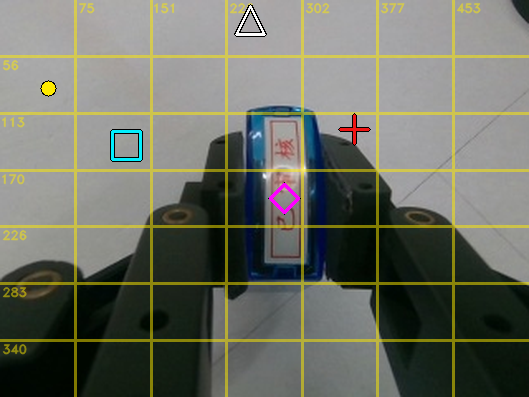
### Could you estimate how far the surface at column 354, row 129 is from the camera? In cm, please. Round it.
Roughly 18cm from the viewpoint.

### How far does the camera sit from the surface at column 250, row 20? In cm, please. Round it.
The depth is 20cm.

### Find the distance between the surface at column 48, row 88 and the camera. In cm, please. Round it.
I'd estimate 17cm.

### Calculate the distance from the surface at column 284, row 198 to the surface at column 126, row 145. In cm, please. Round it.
About 10cm apart.

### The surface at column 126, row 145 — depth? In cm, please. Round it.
That's 17cm.

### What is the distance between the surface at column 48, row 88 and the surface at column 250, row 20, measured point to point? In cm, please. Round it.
About 11cm apart.

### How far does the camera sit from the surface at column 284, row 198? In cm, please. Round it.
10cm, roughly.

